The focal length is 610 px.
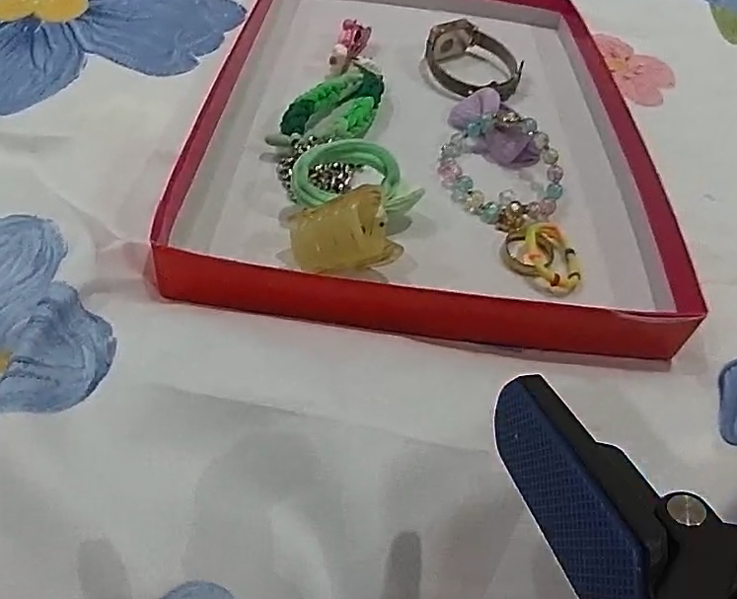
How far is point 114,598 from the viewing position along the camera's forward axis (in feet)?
0.409

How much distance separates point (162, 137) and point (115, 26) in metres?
0.118

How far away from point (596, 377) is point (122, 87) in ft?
0.872

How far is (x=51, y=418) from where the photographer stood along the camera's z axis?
0.485ft

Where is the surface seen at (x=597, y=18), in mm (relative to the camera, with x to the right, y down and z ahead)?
(187, -205, 414)

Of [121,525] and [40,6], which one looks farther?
[40,6]

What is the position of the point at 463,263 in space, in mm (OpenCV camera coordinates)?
(40, -14, 252)

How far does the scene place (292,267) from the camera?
0.783 ft

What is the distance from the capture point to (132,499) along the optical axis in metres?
0.141

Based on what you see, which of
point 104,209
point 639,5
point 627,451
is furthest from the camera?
point 639,5

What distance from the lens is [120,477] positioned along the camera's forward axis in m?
0.144

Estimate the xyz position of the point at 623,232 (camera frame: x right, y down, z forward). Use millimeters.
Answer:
(124, -28, 276)

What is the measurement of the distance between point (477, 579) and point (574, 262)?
149 millimetres

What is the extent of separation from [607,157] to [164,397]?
26.1 centimetres

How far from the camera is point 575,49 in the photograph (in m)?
0.366

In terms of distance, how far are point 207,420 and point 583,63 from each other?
32.2 centimetres

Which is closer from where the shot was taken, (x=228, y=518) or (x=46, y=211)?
(x=228, y=518)

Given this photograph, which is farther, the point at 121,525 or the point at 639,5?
the point at 639,5

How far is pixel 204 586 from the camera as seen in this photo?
0.131 metres

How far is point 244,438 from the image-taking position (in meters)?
0.159

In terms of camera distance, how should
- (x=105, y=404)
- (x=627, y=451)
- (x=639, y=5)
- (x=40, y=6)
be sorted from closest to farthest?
(x=105, y=404), (x=627, y=451), (x=40, y=6), (x=639, y=5)

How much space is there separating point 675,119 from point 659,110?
0.042 feet

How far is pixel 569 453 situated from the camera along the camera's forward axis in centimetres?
9.5
